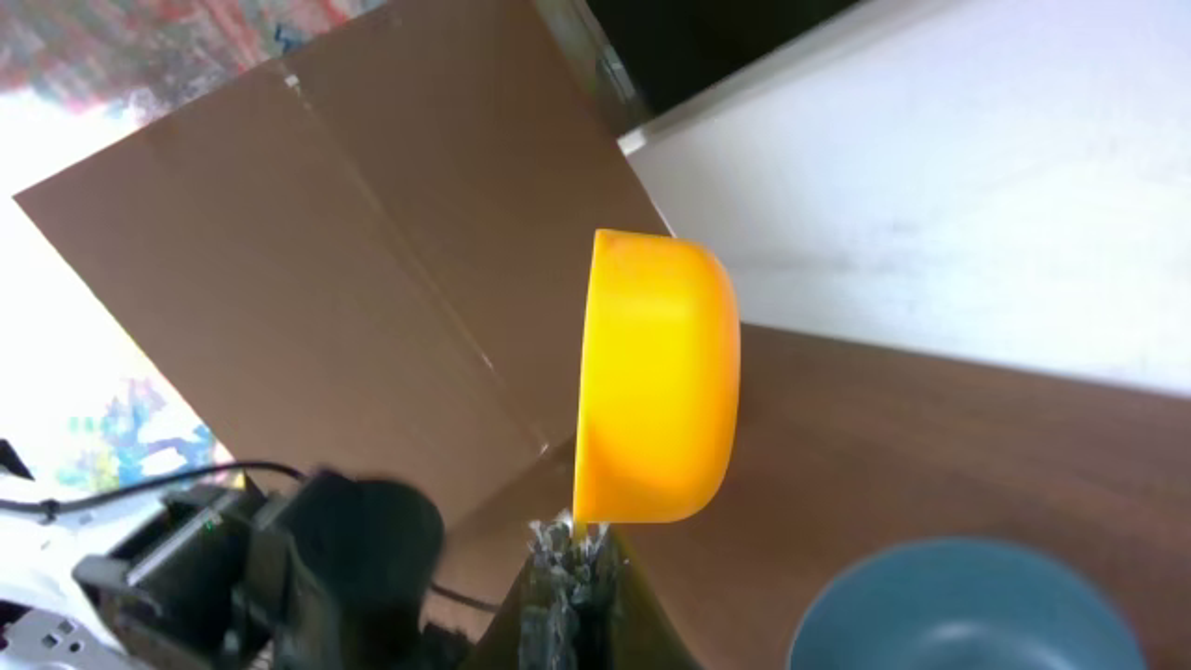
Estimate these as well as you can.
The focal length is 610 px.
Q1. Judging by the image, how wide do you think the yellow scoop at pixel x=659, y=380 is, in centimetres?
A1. Somewhere near 2.6 cm.

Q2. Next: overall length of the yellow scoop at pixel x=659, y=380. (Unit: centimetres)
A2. around 4.9 cm

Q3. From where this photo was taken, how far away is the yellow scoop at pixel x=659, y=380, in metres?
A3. Approximately 0.094 m.

